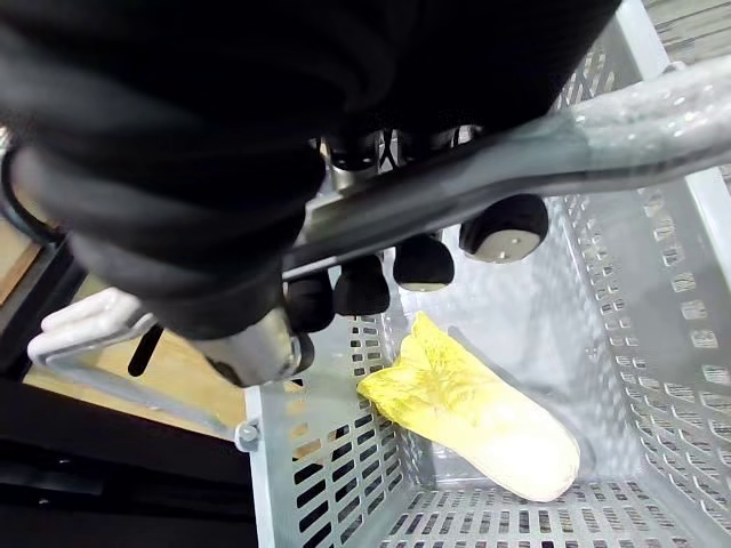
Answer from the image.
**Question:** Tell me if point 560,120 is nearer to the camera than 5 in. (Y/N)
**Answer:** Y

**Question:** Now determine: the long yellow-and-white leafy cabbage near 479,417 or point 495,216, which is farther from the camera?
**Answer:** the long yellow-and-white leafy cabbage near 479,417

**Question:** Of point 200,336 and point 281,376, which sits deeper in the scene?
**Answer:** point 281,376

**Question:** What's the z-distance of point 581,164 from the camera (inches)?
**Answer:** ~2.8 in

**Question:** point 708,246 or point 539,185 nearer to camera
**Answer:** point 539,185

